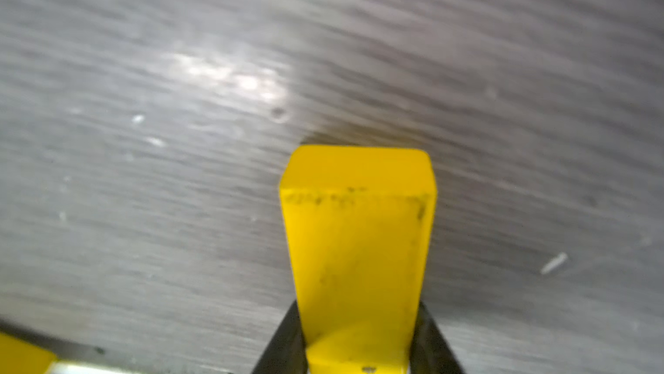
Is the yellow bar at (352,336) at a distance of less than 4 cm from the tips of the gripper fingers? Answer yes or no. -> Yes
